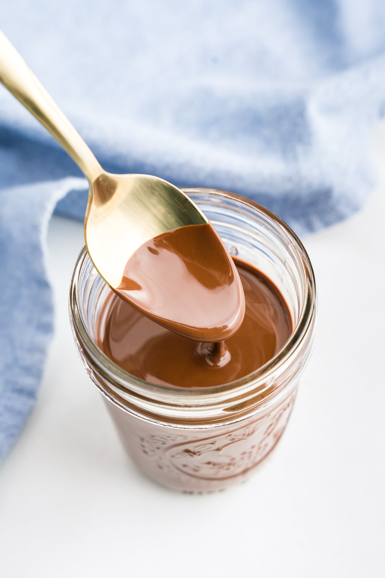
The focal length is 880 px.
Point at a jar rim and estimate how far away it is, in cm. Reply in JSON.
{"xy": [228, 387], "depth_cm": 23.4}
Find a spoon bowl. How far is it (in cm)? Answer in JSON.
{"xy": [131, 218], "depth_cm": 27.0}
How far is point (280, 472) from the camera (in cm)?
31.2
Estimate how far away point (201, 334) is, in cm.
25.8
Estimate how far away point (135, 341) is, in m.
0.282
